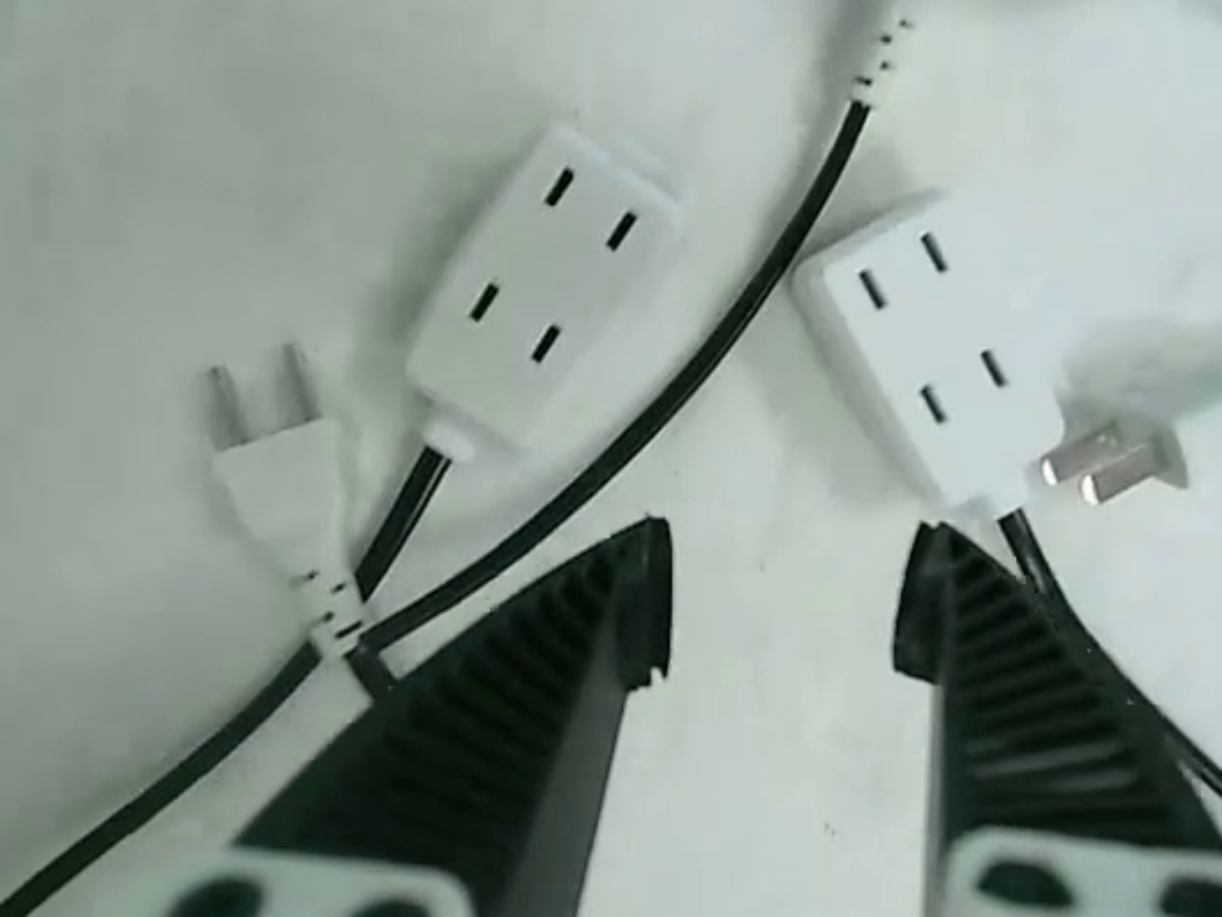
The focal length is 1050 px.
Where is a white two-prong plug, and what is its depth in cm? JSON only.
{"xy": [282, 474], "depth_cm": 18.9}
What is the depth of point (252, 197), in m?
0.19
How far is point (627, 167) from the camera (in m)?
0.18
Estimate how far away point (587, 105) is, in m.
0.19
